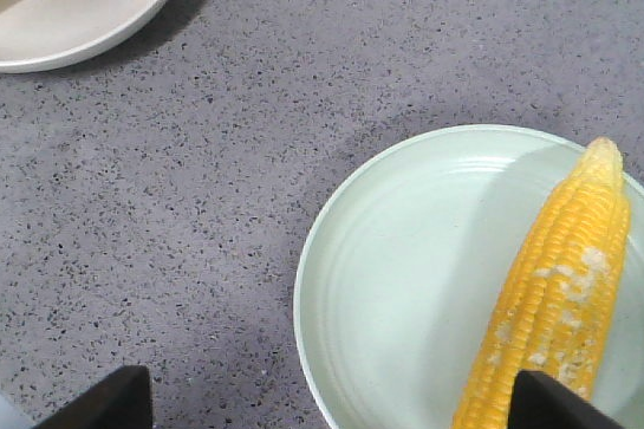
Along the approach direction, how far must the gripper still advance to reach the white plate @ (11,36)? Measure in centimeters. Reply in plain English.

Along the tool axis, the white plate @ (11,36) sits beyond the tool tip by 27.4 centimeters.

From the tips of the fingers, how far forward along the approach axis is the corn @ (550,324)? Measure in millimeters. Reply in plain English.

Along where the gripper points, the separation between its tips and the corn @ (550,324) is 102 millimeters.

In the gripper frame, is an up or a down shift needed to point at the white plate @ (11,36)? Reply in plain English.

In the end effector's frame, pointing straight at the white plate @ (11,36) requires the gripper to move up.

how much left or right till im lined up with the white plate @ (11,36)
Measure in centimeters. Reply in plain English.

Measured sideways from the fingers, the position of the white plate @ (11,36) is 18.7 centimeters left.

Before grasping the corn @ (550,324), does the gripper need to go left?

no

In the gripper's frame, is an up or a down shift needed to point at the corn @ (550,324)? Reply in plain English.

To aim directly at the corn @ (550,324), the end effector must shift, in its own frame, down.

